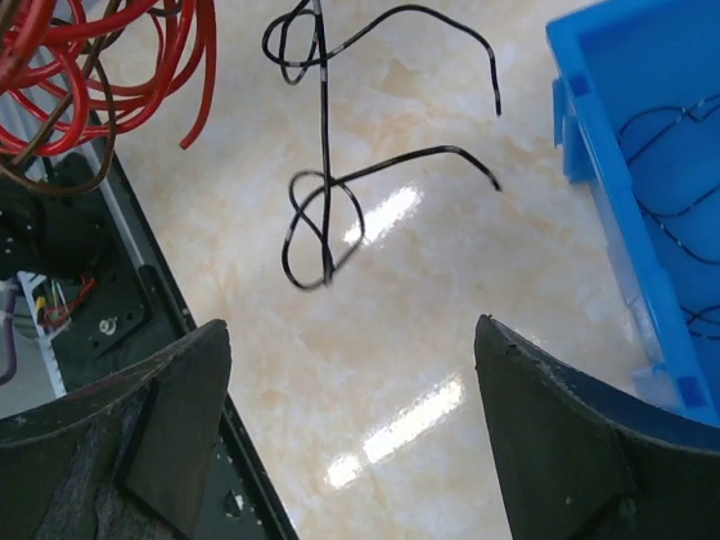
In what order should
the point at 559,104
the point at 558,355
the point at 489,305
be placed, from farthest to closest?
1. the point at 489,305
2. the point at 558,355
3. the point at 559,104

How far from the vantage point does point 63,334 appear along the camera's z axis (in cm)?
44.2

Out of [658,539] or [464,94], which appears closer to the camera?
[658,539]

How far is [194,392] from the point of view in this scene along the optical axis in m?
0.116

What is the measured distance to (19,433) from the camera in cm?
7.0

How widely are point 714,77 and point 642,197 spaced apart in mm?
72

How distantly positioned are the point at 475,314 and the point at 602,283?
3.11 inches

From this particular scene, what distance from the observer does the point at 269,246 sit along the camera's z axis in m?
0.394

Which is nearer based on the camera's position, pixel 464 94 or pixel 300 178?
pixel 464 94

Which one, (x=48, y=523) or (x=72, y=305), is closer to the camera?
(x=48, y=523)

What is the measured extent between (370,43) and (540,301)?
0.241 meters

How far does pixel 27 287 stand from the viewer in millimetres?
479

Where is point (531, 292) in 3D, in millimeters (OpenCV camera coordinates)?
(108, 14, 316)

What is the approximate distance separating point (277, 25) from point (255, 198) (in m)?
0.159

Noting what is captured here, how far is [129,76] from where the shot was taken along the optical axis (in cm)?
49.0

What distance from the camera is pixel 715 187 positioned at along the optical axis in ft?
0.940

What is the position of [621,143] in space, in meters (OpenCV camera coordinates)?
(0.162, -0.078, 0.306)

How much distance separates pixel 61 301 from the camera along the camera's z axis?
450mm

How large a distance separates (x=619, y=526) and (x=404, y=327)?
0.273m

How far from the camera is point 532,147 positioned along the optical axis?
334mm

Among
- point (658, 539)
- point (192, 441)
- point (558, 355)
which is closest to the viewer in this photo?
point (658, 539)

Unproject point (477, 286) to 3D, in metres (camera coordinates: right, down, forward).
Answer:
(0.077, 0.010, 0.330)

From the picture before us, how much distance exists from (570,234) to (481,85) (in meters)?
0.126
